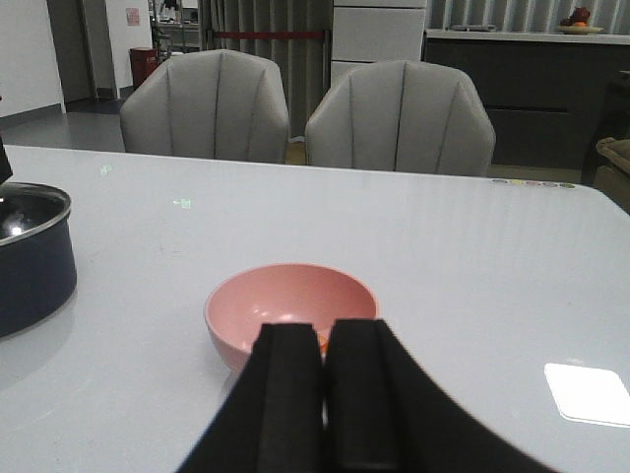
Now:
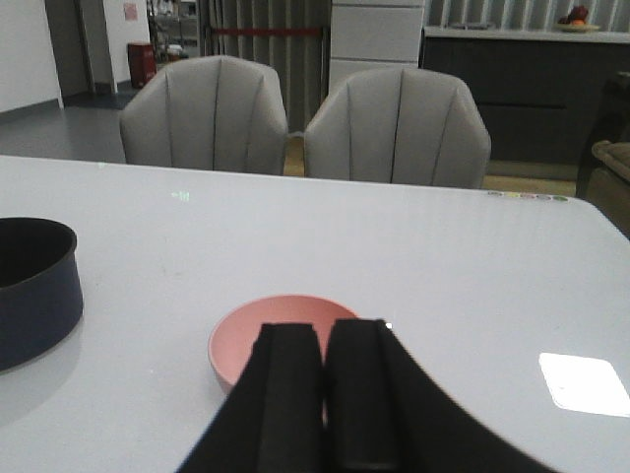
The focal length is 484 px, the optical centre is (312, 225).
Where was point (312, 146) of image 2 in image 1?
[314, 138]
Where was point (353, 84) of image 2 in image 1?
[355, 76]
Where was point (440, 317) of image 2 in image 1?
[446, 293]
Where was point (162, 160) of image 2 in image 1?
[163, 154]
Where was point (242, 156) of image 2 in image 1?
[243, 150]
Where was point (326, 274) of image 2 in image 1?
[328, 253]
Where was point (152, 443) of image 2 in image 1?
[144, 411]
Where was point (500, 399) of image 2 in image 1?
[510, 370]
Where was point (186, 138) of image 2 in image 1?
[187, 132]
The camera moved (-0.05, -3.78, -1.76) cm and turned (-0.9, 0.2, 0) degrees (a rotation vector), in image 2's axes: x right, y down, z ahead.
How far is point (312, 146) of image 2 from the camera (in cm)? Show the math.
In image 1: (314, 138)
Lens distortion: small
Without the rotation = (314, 138) rotated by (0.9, -0.2, 0) degrees = (312, 130)
Shift in y = 130 − 146 = -16 px
Pixels from centre = 130 − 225 = -95 px
Depth = (focal length × move down − pixels from centre × move ahead) ÷ shift = (484 × (-3.78) − (-95) × (-1.76)) ÷ (-16) = (-1829.52 − 167.2) ÷ (-16) = -1996.72 ÷ (-16) = 124.8 cm
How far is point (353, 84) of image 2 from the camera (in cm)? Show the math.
In image 1: (355, 76)
Lens distortion: small
Without the rotation = (355, 76) rotated by (0.9, -0.2, 0) degrees = (354, 68)
Shift in y = 68 − 84 = -16 px
Pixels from centre = 68 − 225 = -157 px
Depth = (focal length × move down − pixels from centre × move ahead) ÷ shift = (484 × (-3.78) − (-157) × (-1.76)) ÷ (-16) = (-1829.52 − 276.32) ÷ (-16) = -2105.84 ÷ (-16) = 131.6 cm
